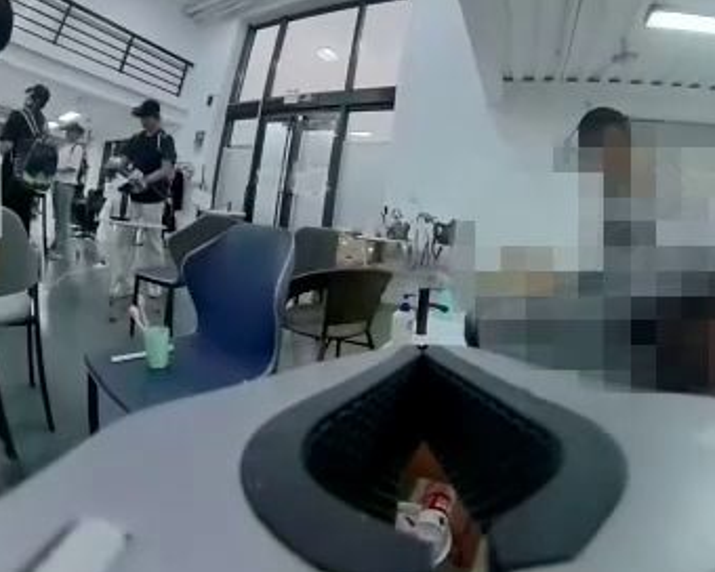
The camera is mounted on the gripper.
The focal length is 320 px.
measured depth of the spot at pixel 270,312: 0.90 m
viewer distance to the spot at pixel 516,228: 3.03 m
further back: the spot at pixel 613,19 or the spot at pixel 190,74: The spot at pixel 190,74
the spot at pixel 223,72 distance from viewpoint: 4.72 m
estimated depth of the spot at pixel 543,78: 2.45 m
